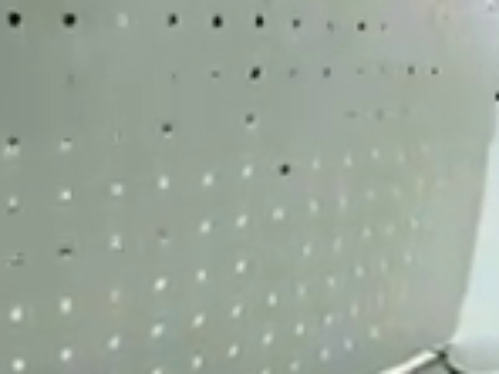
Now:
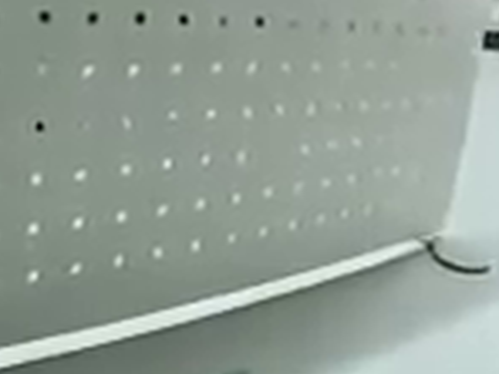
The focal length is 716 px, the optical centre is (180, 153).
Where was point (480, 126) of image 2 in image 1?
[493, 203]
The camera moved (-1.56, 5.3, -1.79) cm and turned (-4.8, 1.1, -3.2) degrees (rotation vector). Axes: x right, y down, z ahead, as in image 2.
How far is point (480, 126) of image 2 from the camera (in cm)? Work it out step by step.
Same point in image 1: (493, 203)
Lens distortion: too large to triangulate
Estimated depth ≈ 102.7 cm
